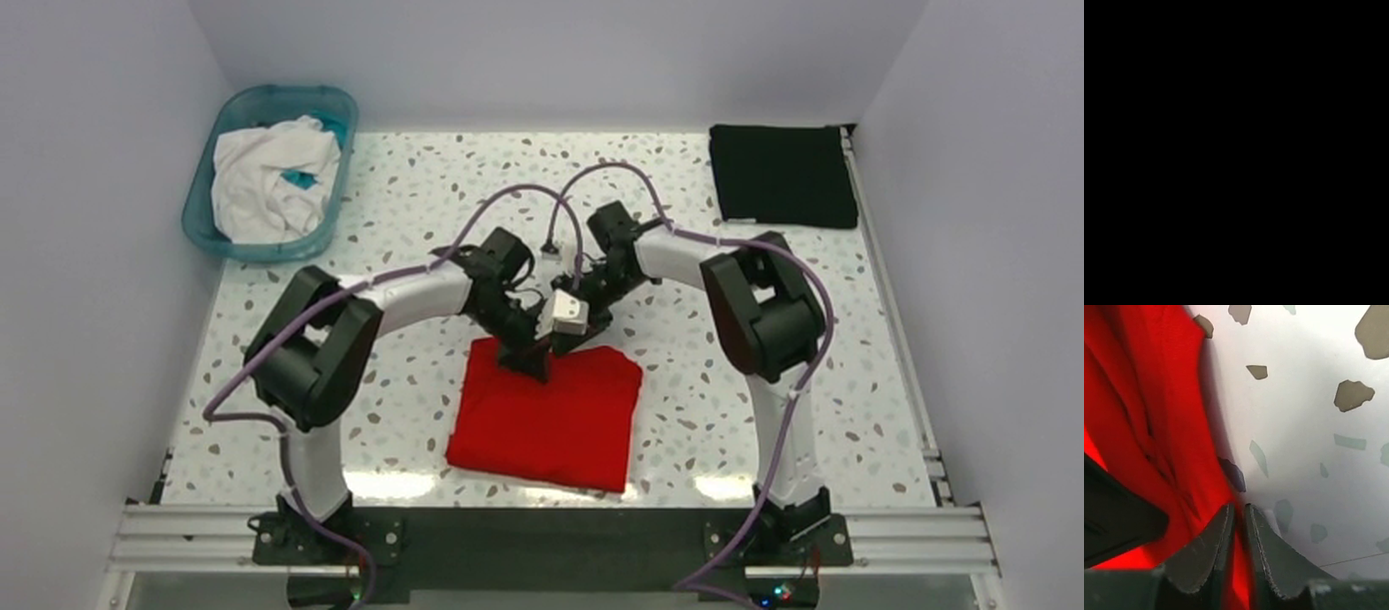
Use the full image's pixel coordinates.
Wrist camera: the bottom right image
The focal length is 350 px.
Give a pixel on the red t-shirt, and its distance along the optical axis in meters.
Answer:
(1121, 360), 0.172 meters

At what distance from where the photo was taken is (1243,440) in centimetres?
13.9

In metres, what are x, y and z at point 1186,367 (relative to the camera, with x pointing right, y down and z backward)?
(-0.020, -0.036, -0.141)

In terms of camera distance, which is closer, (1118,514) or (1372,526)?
(1372,526)

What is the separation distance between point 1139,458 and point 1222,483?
5.1cm

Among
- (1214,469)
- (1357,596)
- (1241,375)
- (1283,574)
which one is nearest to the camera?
(1357,596)

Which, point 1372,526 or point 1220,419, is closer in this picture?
point 1372,526

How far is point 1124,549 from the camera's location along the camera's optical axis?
0.15 m

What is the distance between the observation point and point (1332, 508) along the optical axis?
0.377 feet

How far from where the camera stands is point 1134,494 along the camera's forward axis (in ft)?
0.54

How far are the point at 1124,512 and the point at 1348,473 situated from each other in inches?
4.10

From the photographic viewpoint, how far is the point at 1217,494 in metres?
0.15

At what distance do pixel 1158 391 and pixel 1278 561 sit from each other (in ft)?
0.33

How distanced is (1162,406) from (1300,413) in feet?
0.24

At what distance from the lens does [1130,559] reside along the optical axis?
195 mm

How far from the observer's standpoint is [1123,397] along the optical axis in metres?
0.17

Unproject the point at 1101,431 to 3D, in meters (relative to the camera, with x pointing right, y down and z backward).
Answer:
(-0.071, -0.014, -0.184)

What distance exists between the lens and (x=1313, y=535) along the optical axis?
126 mm
